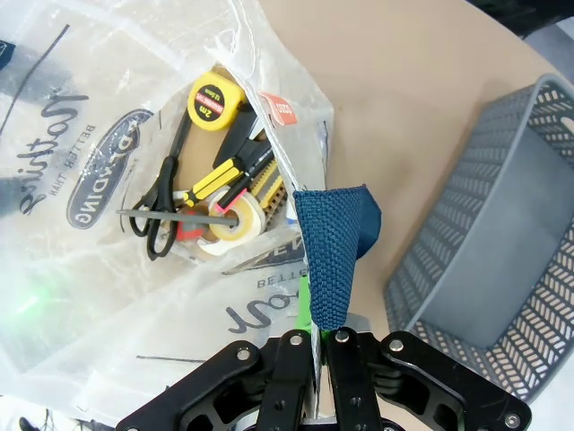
**If I drew a straight line from the spot at pixel (549, 189) to the spot at pixel (376, 92), how long would it be (centimeters)?**
25.5 cm

**Estimate the camera's range to the spot at pixel (376, 92). I need it in centimeters.**
33.1 cm

**What's the straight distance from the spot at pixel (293, 376) over to the spot at pixel (451, 80) (centimeters)?**
36.3 cm

**When you look at this photo, can you tell me which of the two, the spot at pixel (552, 178) or the spot at pixel (293, 376), is positioned farther away from the camera that took it?**
The spot at pixel (552, 178)

